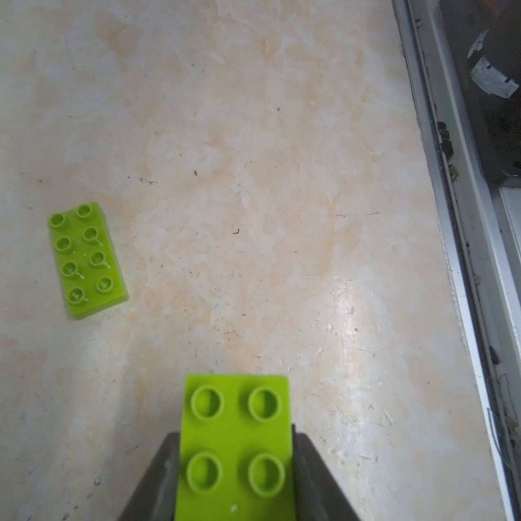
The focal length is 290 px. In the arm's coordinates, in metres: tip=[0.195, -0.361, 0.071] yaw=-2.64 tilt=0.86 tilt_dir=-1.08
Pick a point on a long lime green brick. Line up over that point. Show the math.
Long lime green brick: pixel (236, 438)
Spot straight below the gripper: (228, 441)
Gap right in the image ≈ 0.001 m
Gap up in the image ≈ 0.002 m
Image right, in the arm's axes = (cos(yaw), sin(yaw)) = (cos(-2.64), sin(-2.64)) = (-0.877, -0.481)
Image up, in the arm's axes = (-sin(yaw), cos(yaw)) = (0.481, -0.877)
Move = gap right · image right + gap up · image up = 0.001 · (-0.877, -0.481) + 0.002 · (0.481, -0.877) = (0.000, -0.002) m
Target = tip + move = (0.195, -0.361) + (0.000, -0.002) = (0.195, -0.363) m
Distance to move = √(0.000² + (-0.002)²) = 0.002 m
Lined up before moving (within 0.02 m)? 0.002 < 0.02, so yes
